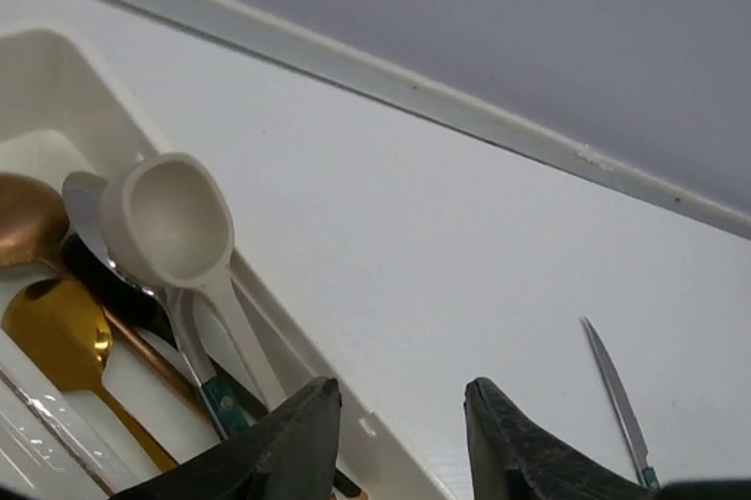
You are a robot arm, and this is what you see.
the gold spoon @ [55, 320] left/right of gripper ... left
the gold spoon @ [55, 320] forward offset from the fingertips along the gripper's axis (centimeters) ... 6.2
